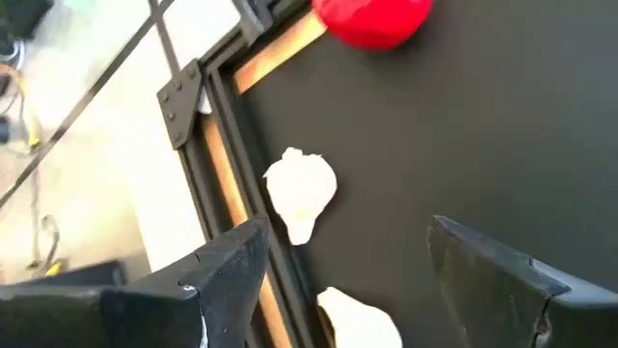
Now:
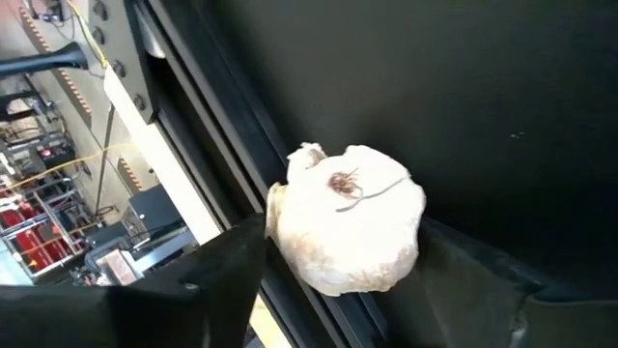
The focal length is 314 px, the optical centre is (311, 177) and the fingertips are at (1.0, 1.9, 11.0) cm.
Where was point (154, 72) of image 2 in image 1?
[195, 120]
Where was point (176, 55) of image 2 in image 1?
[220, 113]
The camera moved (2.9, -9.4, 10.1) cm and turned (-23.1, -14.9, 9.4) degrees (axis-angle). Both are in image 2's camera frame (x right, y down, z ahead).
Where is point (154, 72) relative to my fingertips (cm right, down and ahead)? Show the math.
Match in image 1: (195, 120)
Lens distortion: small
Corrected for the turn = (195, 120) rotated by (23.1, 14.9, -9.4) degrees = (252, -4)
Parallax in x = 252 - 154 = 98 px
Pixels from centre = 252 - 311 = -59 px
Depth = (focal length * move right - pixels from centre * move ahead) / parallax = (314 * 2.9 - (-59) * 10.1) / 98 = (910.6 - (-595.9)) / 98 = 1506.5 / 98 = 15.4 cm
Right of the camera = (x - centre x) * depth / focal length = (154 - 311) * 15.4 / 314 = -7.7 cm
Down from the camera = (y - centre y) * depth / focal length = (72 - 177) * 15.4 / 314 = -5.1 cm
Offset = (right, down, depth) - fingertips = (-7.7, -5.1, 15.4) - (1.0, 1.9, 11.0) = (-8.7, -7.0, 4.4) cm
Between the fingers? no
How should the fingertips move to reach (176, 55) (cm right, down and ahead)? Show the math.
Match in image 1: (220, 113)
Lens distortion: small
Corrected for the turn = (220, 113) rotated by (23.1, 14.9, -9.4) degrees = (275, -20)
Parallax in x = 275 - 176 = 99 px
Pixels from centre = 275 - 311 = -36 px
Depth = (focal length * move right - pixels from centre * move ahead) / parallax = (314 * 2.9 - (-36) * 10.1) / 99 = (910.6 - (-363.6)) / 99 = 1274.2 / 99 = 12.9 cm
Right of the camera = (x - centre x) * depth / focal length = (176 - 311) * 12.9 / 314 = -5.5 cm
Down from the camera = (y - centre y) * depth / focal length = (55 - 177) * 12.9 / 314 = -5.0 cm
Offset = (right, down, depth) - fingertips = (-5.5, -5.0, 12.9) - (1.0, 1.9, 11.0) = (-6.5, -6.9, 1.9) cm
Between the fingers? no
